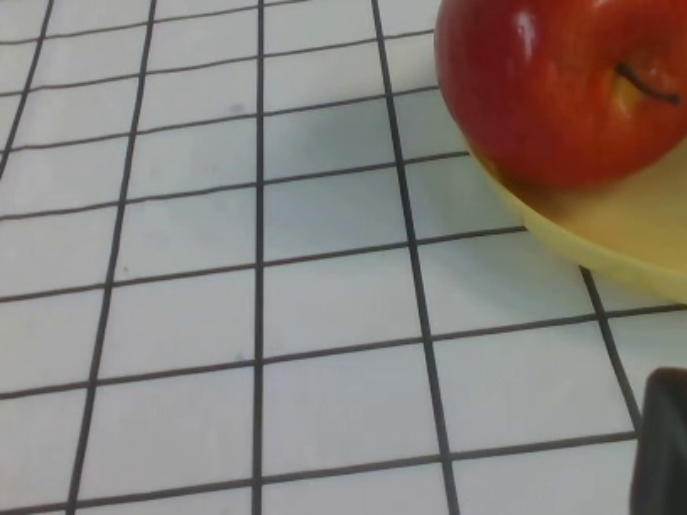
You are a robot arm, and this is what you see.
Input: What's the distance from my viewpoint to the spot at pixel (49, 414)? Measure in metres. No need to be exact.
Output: 0.29 metres
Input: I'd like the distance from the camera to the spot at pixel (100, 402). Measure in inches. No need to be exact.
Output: 11 inches
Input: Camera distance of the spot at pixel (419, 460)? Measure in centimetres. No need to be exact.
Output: 26 centimetres
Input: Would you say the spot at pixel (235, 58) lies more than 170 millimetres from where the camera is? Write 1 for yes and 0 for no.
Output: 1
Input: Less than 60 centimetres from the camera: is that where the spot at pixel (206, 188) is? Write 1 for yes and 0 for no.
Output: 1
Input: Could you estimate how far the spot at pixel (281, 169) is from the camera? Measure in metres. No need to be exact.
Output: 0.35 metres
